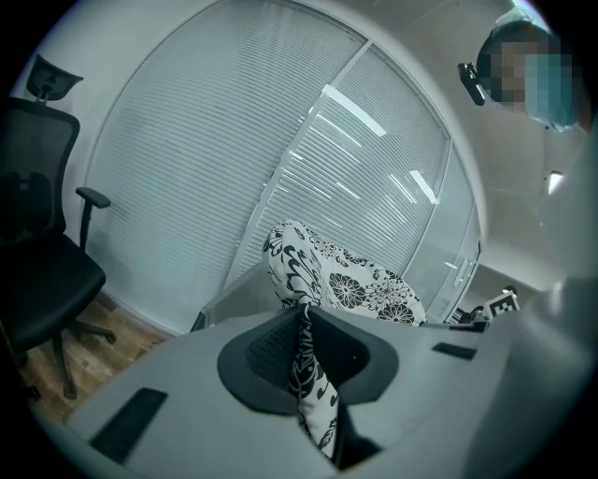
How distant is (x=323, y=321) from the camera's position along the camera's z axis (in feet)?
0.261

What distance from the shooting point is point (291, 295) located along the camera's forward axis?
0.336 ft

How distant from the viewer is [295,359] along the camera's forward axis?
91 millimetres

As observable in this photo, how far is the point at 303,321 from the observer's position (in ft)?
0.305

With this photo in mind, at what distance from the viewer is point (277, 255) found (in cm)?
11.6

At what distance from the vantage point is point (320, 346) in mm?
80

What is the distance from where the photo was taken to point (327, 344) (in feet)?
0.244

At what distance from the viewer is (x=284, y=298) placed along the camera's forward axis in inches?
4.11
